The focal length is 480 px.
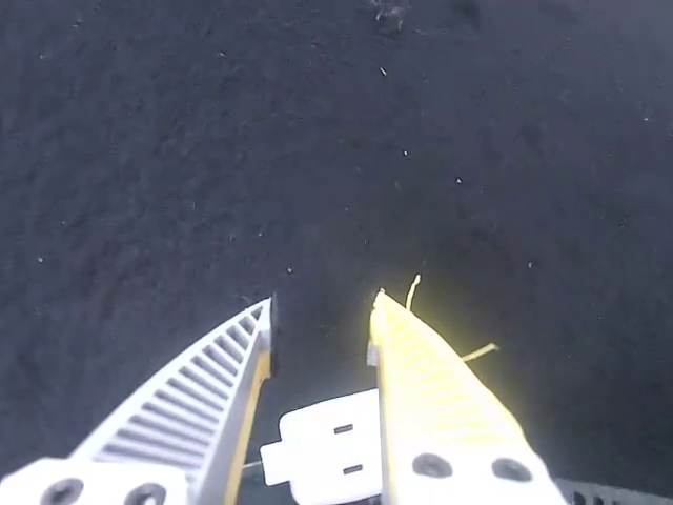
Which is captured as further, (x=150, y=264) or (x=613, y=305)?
(x=613, y=305)

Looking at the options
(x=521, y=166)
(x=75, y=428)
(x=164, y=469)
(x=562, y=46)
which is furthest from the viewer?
(x=562, y=46)

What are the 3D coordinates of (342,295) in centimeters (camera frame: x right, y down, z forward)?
(0.7, 1.9, 18.3)

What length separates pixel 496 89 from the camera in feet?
0.785

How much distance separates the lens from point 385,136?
0.215 meters

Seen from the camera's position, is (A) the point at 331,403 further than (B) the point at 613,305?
No

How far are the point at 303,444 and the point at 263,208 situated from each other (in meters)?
0.088

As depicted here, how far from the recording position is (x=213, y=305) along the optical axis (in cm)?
17.1

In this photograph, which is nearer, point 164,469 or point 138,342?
point 164,469

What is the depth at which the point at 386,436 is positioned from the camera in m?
0.084

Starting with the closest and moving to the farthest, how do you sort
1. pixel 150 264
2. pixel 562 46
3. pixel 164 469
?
pixel 164 469 < pixel 150 264 < pixel 562 46

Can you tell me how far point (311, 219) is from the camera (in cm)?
19.2

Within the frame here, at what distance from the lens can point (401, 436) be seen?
0.084m

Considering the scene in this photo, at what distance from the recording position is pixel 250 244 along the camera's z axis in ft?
0.598

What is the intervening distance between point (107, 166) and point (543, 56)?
22.3 centimetres

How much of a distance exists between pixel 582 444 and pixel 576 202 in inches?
4.17

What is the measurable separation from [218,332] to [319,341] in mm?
72

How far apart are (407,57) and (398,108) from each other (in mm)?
32

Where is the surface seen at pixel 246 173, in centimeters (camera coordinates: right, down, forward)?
(-3.1, -2.9, 19.3)

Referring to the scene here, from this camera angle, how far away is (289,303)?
178mm

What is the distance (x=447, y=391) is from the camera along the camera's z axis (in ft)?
0.296

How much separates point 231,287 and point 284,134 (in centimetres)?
7.1

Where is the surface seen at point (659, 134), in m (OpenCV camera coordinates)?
(0.177, -0.059, 0.252)
